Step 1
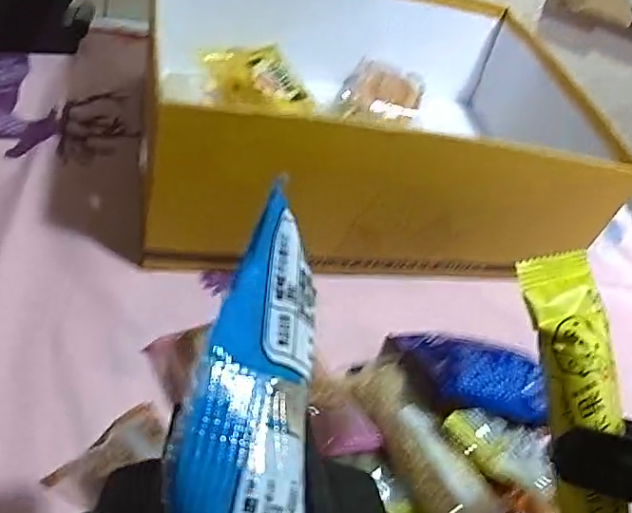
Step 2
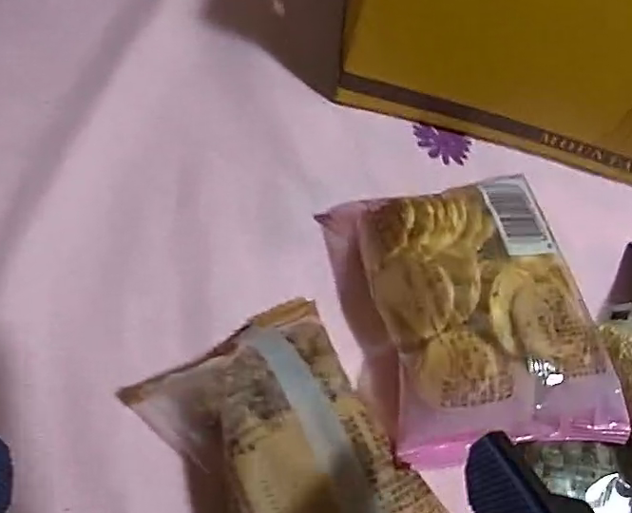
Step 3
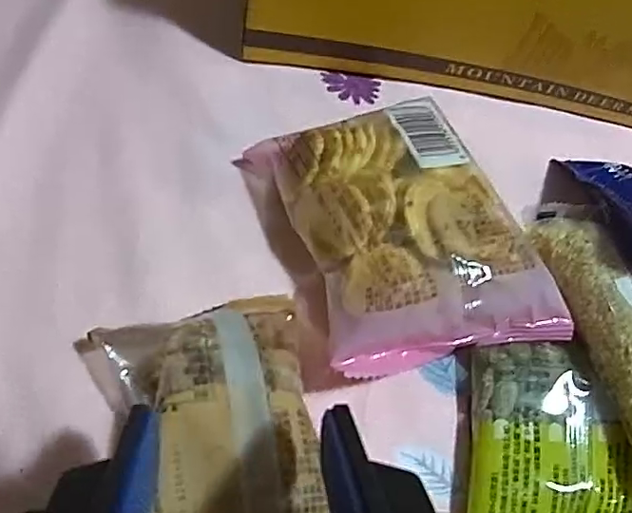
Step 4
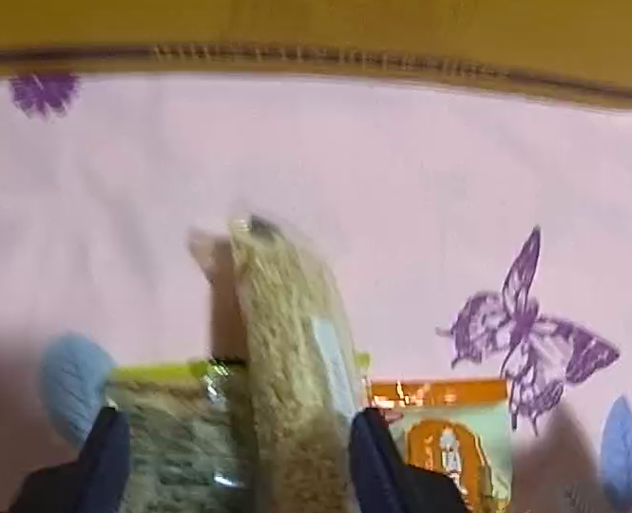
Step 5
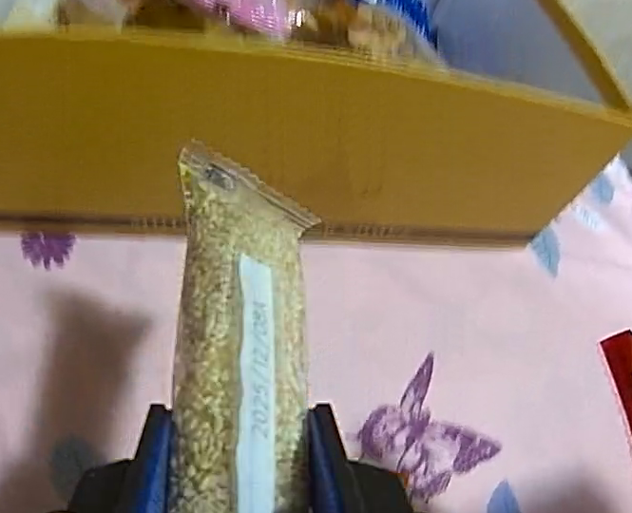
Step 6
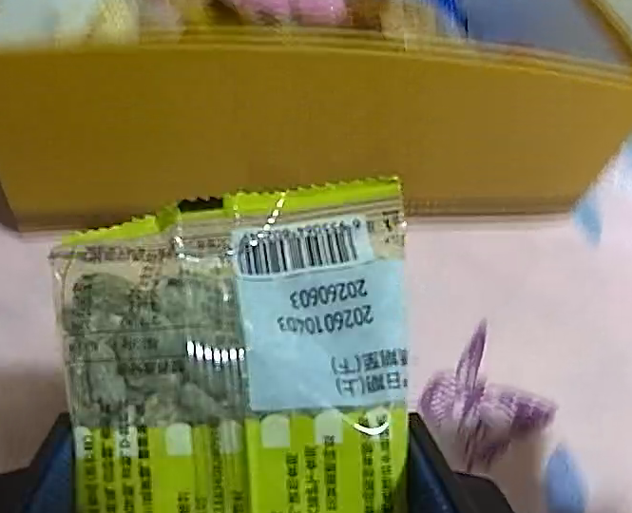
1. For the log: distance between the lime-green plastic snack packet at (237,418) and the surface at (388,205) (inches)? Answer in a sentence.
The lime-green plastic snack packet at (237,418) and the surface at (388,205) sit about 2.1 inches from each other.
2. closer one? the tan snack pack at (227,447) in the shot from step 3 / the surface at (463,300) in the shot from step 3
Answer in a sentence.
In the depth comparison of the tan snack pack at (227,447) in the shot from step 3 and the surface at (463,300) in the shot from step 3, the closer one is the tan snack pack at (227,447) in the shot from step 3.
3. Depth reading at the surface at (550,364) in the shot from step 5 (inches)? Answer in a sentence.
By my estimate, the surface at (550,364) in the shot from step 5 is 12.2 inches from the camera.
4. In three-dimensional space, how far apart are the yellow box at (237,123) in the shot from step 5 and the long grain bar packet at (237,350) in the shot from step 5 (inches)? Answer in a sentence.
From the yellow box at (237,123) in the shot from step 5 to the long grain bar packet at (237,350) in the shot from step 5 it is 4.9 inches.
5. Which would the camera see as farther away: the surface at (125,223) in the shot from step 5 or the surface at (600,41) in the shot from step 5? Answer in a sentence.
Given the surface at (125,223) in the shot from step 5 and the surface at (600,41) in the shot from step 5, the farther one from the lens is the surface at (600,41) in the shot from step 5.
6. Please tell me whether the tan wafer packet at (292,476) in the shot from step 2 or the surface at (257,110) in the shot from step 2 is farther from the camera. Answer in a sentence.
Ranking the tan wafer packet at (292,476) in the shot from step 2 and the surface at (257,110) in the shot from step 2 by depth, the farther comes out as the surface at (257,110) in the shot from step 2.
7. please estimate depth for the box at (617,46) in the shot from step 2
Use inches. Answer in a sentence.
The box at (617,46) in the shot from step 2 lies at roughly 7.2 inches from the camera.
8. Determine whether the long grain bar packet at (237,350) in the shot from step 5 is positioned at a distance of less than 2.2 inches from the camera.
no
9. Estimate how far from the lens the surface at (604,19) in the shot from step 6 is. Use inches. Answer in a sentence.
The depth at the surface at (604,19) in the shot from step 6 is 11.3 inches.
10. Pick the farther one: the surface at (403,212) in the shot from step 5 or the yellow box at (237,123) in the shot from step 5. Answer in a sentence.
Ranking the surface at (403,212) in the shot from step 5 and the yellow box at (237,123) in the shot from step 5 by depth, the farther comes out as the surface at (403,212) in the shot from step 5.
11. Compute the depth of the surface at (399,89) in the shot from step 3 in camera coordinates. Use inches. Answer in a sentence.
The depth of the surface at (399,89) in the shot from step 3 is 9.8 inches.
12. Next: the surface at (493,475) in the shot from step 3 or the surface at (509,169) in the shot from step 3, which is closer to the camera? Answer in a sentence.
Of the surface at (493,475) in the shot from step 3 and the surface at (509,169) in the shot from step 3, the shallower in depth is the surface at (493,475) in the shot from step 3.
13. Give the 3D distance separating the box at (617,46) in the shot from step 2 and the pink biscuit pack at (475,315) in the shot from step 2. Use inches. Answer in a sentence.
Going straight from the box at (617,46) in the shot from step 2 to the pink biscuit pack at (475,315) in the shot from step 2 covers 4.4 inches.
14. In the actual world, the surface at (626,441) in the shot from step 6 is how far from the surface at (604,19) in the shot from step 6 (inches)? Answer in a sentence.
As the crow flies, the surface at (626,441) in the shot from step 6 to the surface at (604,19) in the shot from step 6 is 9.1 inches.
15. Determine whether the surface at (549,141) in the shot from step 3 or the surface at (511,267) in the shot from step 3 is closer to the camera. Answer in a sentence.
Checking the surface at (549,141) in the shot from step 3 against the surface at (511,267) in the shot from step 3, the one with less depth is the surface at (511,267) in the shot from step 3.
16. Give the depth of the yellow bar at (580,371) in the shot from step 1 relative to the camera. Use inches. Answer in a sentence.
Relative to the camera, the yellow bar at (580,371) in the shot from step 1 sits at a depth of 6.6 inches.
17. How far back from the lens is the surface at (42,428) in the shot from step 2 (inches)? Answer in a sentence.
The surface at (42,428) in the shot from step 2 lies at roughly 6.2 inches from the camera.
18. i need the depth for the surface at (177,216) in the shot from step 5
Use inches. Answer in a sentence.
The surface at (177,216) in the shot from step 5 has a depth from the camera of 10.4 inches.
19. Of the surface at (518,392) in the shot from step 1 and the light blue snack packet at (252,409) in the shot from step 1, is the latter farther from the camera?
no
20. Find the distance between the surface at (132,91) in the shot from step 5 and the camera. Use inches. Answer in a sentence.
The distance from the camera to the surface at (132,91) in the shot from step 5 is 7.6 inches.
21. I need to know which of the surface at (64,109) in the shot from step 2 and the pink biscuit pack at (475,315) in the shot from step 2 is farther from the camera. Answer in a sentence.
Of the surface at (64,109) in the shot from step 2 and the pink biscuit pack at (475,315) in the shot from step 2, the more distant from the viewpoint is the surface at (64,109) in the shot from step 2.
